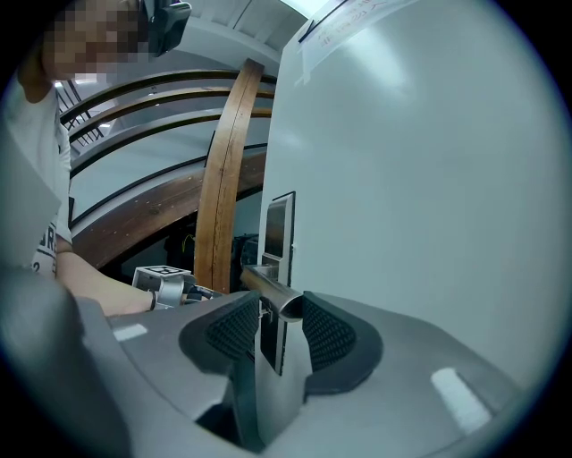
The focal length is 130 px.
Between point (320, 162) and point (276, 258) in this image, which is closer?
point (320, 162)

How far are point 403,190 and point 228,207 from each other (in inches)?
23.69

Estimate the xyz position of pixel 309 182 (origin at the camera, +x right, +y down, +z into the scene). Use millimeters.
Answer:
(34, -63, 179)

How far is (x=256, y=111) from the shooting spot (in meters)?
0.70

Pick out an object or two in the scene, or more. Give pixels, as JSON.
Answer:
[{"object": "white door", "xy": [430, 178]}, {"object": "handle", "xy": [273, 291]}]

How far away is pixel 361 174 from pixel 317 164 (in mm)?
69

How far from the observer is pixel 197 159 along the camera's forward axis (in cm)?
168.9

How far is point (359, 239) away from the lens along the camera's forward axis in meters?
0.11

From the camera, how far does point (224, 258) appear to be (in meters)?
0.56

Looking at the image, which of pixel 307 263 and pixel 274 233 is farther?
pixel 274 233

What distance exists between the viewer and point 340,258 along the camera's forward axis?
0.13m

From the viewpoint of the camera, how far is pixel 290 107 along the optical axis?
0.25 m

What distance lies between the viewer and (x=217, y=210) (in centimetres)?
54.3

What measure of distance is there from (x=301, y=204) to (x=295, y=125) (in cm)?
16.5

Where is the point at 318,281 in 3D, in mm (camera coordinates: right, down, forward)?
(40, 62, 151)

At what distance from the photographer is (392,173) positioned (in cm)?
9.0

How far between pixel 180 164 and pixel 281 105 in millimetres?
2040

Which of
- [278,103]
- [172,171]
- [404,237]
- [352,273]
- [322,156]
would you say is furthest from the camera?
[172,171]
